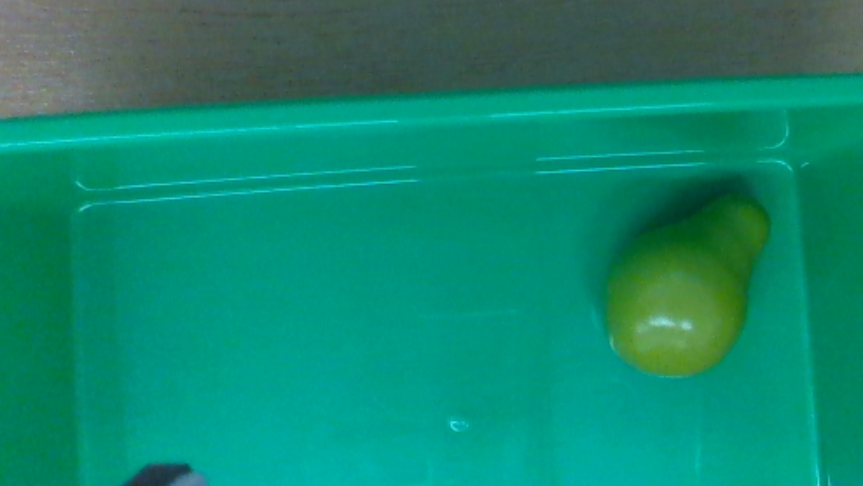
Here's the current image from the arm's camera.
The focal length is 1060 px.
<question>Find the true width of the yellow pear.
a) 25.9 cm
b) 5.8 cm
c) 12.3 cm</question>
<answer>b</answer>
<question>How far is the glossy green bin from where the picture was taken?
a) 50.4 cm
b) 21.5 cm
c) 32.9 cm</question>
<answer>a</answer>
